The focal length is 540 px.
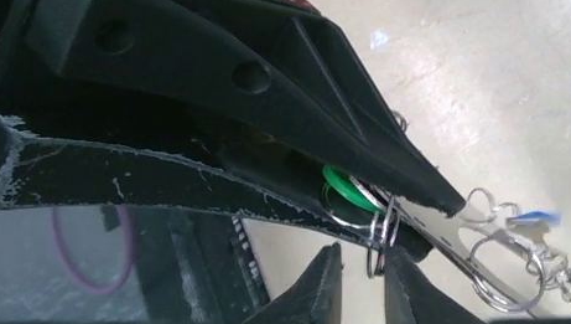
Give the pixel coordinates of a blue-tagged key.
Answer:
(535, 216)

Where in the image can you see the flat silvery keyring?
[447, 237]

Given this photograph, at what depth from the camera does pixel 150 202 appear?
148mm

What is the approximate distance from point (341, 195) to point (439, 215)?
0.104 ft

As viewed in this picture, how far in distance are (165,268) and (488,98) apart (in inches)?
12.61

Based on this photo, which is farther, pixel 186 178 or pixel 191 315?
pixel 191 315

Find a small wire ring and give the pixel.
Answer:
(382, 235)

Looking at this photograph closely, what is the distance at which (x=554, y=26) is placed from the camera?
0.40 m

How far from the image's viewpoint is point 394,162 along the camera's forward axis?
15.6 cm

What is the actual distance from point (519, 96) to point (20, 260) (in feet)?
1.65

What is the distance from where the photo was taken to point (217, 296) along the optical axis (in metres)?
0.48

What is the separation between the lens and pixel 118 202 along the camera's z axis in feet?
0.47

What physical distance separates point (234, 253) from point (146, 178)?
0.35 m

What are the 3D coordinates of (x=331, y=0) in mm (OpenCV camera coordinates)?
(43, -149, 494)

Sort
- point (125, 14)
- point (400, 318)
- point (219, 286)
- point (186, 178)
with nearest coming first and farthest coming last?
point (400, 318) → point (125, 14) → point (186, 178) → point (219, 286)

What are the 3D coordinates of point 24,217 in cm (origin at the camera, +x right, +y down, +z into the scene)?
(-26.0, 5.6, 59.1)

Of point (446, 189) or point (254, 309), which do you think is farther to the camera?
point (254, 309)

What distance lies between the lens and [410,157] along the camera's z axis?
0.17m

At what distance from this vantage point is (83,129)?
132 mm

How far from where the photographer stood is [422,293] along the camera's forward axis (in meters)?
0.10
